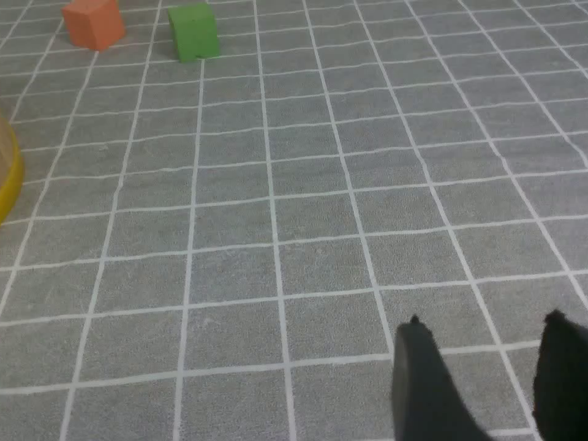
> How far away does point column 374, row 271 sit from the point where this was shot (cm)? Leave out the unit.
29.7
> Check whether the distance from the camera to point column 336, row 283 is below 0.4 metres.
yep
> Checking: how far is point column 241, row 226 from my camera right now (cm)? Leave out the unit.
32.7
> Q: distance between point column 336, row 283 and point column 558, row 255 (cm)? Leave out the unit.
11.7
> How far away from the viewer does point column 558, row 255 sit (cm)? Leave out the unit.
29.9
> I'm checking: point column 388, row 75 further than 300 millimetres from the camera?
yep
